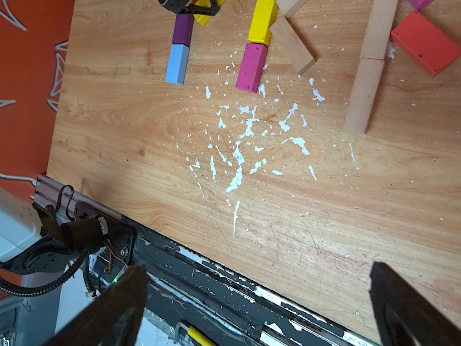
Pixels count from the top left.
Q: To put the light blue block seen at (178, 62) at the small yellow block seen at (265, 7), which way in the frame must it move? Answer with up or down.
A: up
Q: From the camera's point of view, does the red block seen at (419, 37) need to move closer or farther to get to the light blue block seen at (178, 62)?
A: farther
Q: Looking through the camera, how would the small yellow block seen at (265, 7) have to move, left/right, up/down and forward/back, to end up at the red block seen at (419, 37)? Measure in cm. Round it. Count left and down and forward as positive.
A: [-15, 7, -9]
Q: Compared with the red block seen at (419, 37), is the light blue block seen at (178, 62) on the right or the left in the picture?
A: left
